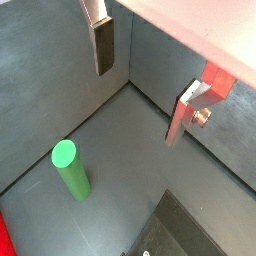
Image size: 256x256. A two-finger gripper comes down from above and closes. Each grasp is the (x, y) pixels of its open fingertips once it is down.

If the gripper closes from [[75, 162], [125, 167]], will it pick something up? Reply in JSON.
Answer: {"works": false, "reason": "finger_hits_object"}

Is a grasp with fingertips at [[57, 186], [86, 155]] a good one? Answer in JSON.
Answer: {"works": true}

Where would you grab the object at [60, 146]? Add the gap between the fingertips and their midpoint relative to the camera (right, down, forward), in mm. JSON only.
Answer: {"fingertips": [[53, 181], [86, 154]], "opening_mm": 54, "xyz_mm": [-80, 42, 231]}

